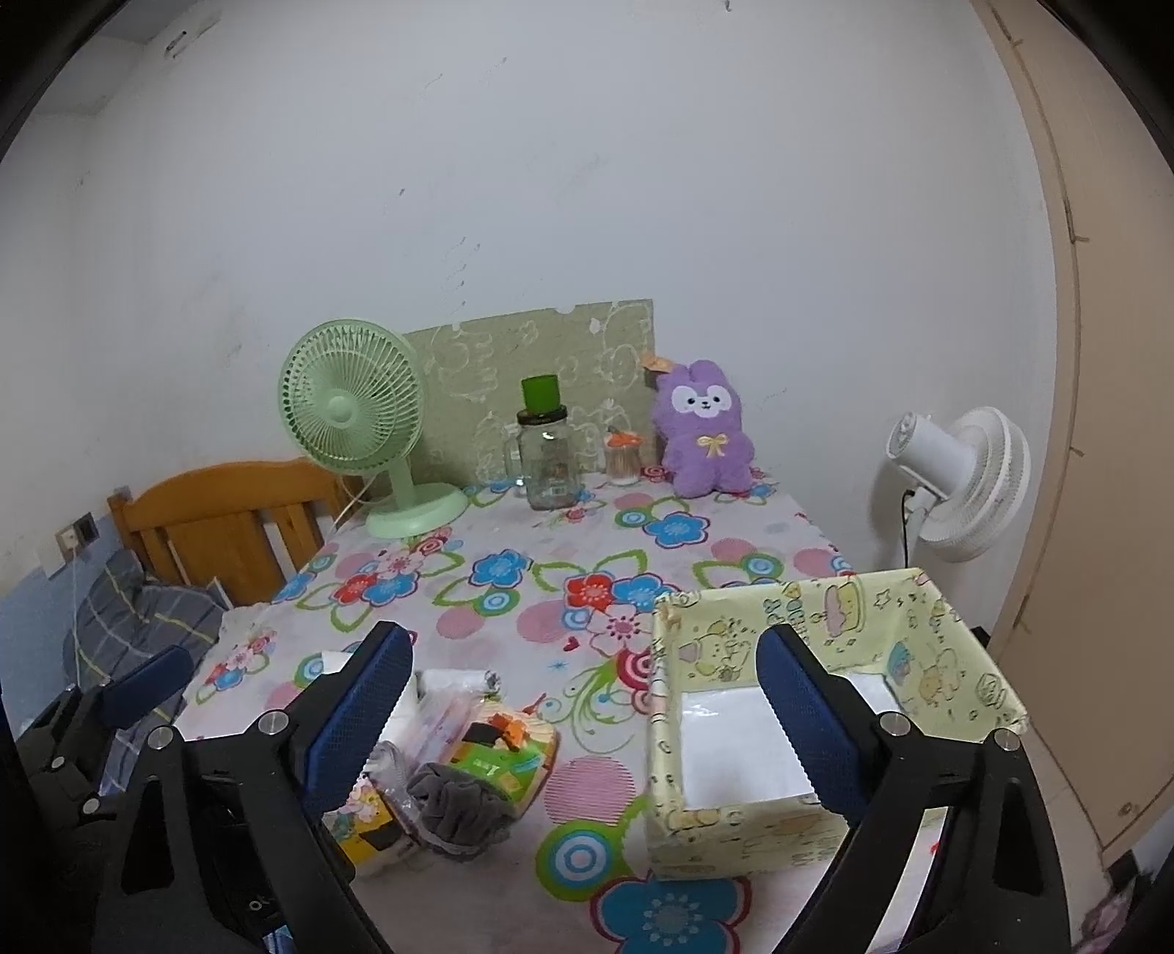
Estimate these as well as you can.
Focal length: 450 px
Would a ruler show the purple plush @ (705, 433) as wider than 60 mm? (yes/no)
Yes

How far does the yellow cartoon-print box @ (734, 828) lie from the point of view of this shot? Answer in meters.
0.132 m

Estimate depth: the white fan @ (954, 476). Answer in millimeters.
567 mm

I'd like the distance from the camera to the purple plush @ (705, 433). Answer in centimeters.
62.1 cm

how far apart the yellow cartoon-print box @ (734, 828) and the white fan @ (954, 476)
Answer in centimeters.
72.9 cm

